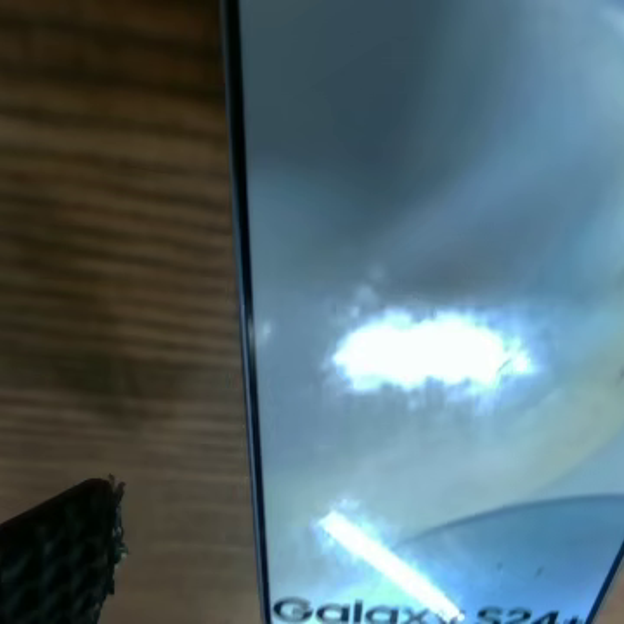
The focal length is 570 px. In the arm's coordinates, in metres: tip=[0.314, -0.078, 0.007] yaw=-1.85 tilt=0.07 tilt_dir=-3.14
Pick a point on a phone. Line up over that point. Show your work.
Phone: at (520, 163)
Where the gripper would land: (387, 468)
Error right in the picture: about 0.018 m
Error up in the picture: about 0.056 m
Picture right, in the arm's axes = (cos(yaw), sin(yaw)) = (cos(-1.85), sin(-1.85)) = (-0.276, -0.961)
Picture up, in the arm's axes = (-sin(yaw), cos(yaw)) = (0.961, -0.276)
Move = error right * picture right + error up * picture up = 0.018 * (-0.276, -0.961) + 0.056 * (0.961, -0.276) = (0.049, -0.033) m
New position = tip + move = (0.314, -0.078) + (0.049, -0.033) = (0.363, -0.111) m
Distance to move = sqrt(0.049^2 + (-0.033)^2) = 0.059 m
Lined up already (within 0.02 m)? 0.059 >= 0.02, so no
